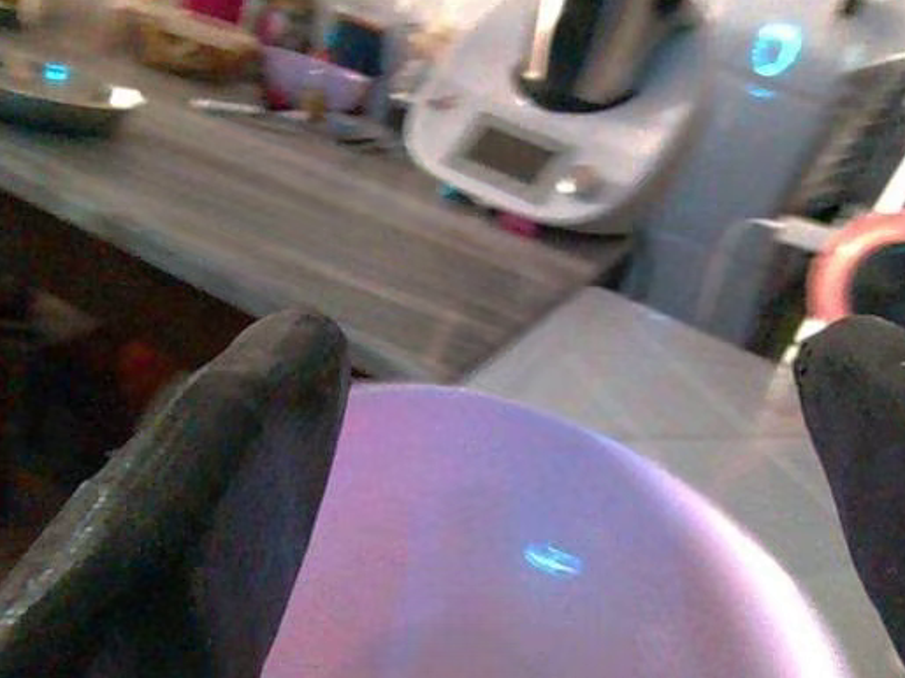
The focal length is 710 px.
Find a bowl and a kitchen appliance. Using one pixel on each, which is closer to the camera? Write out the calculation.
Bowl: at (292, 72), depth ~ 90.4 cm
Kitchen appliance: at (557, 116), depth ~ 76.4 cm
Compare the depths: 76.4 < 90.4
Answer: kitchen appliance
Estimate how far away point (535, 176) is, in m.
0.734
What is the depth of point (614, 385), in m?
0.431
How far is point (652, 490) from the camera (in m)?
0.200
